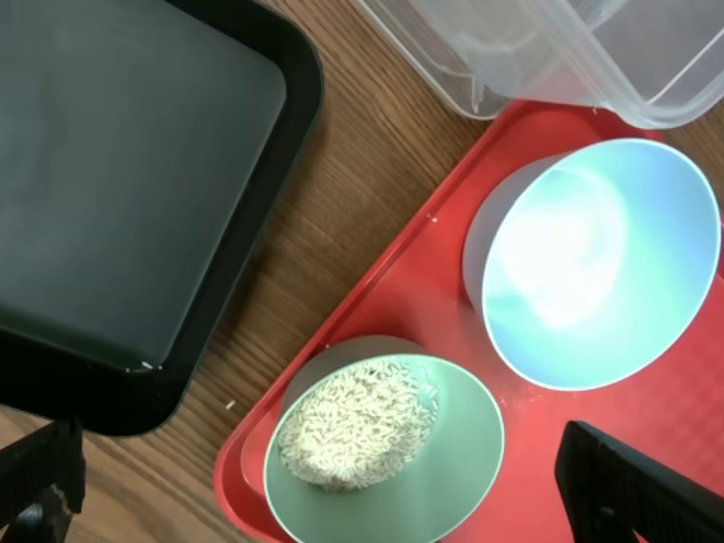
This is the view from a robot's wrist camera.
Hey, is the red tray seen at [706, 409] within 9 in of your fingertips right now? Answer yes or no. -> No.
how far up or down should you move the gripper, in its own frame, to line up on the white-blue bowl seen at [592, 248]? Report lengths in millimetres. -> 33 down
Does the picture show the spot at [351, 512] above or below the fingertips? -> Below.
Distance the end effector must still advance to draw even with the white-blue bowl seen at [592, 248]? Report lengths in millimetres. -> 175
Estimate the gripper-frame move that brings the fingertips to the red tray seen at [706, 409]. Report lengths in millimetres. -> 255 right, then 151 down, then 179 forward
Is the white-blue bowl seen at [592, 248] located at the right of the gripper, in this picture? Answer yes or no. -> Yes.
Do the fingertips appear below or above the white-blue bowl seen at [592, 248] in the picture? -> Below.
